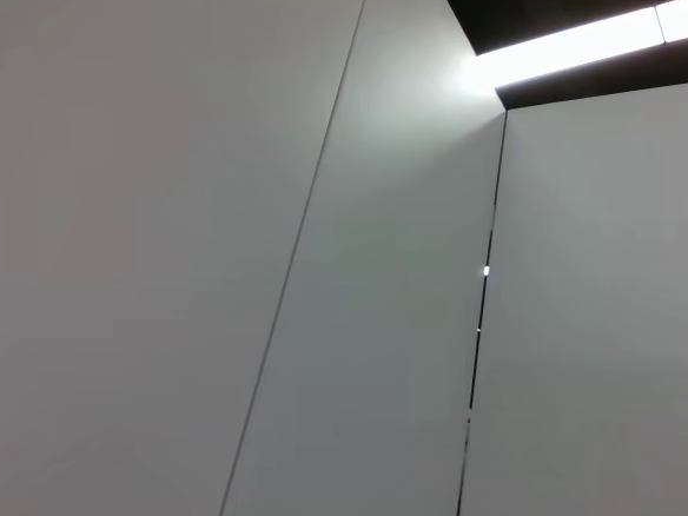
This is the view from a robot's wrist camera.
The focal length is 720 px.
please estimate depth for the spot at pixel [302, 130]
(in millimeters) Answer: about 618 mm
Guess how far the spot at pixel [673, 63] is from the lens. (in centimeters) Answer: about 256 cm
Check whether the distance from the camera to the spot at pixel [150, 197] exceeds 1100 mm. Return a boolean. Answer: false
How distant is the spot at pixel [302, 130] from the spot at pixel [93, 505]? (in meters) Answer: about 0.34 m
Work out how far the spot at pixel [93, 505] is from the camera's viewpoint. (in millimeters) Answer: about 414 mm
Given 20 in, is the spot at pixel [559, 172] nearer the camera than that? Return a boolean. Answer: false
